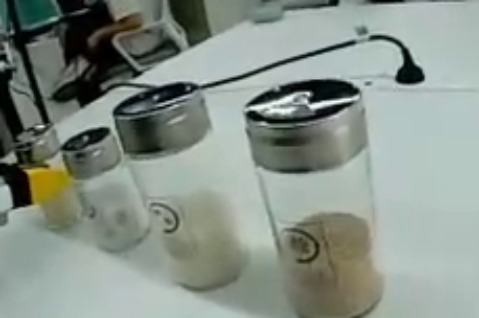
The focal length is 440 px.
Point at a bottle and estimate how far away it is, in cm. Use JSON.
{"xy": [306, 124], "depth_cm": 17.3}
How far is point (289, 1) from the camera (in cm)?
333.2
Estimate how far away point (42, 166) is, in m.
0.33
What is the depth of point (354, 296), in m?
0.22
